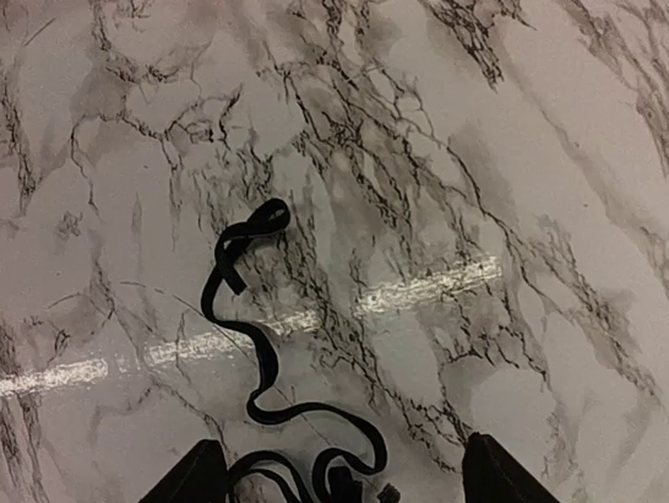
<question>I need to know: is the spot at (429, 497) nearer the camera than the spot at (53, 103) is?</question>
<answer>Yes</answer>
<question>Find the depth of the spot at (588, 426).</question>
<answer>About 7.0 inches</answer>
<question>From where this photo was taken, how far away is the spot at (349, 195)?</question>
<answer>About 7.6 inches</answer>
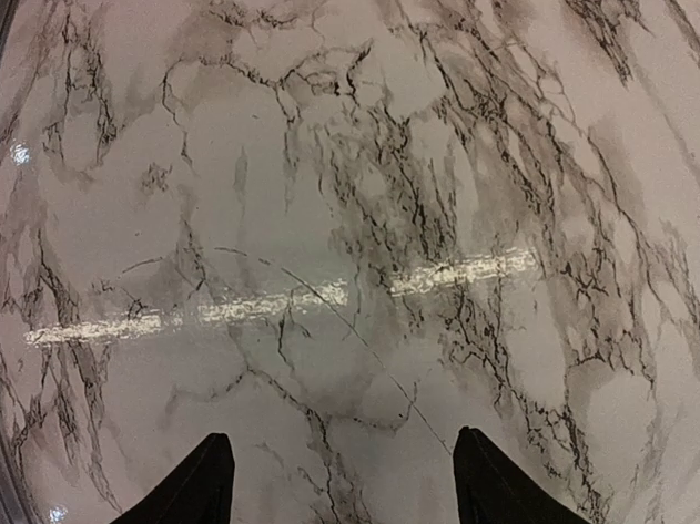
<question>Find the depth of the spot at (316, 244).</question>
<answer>About 5.9 inches</answer>
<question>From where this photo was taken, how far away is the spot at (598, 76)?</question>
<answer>About 5.8 inches</answer>
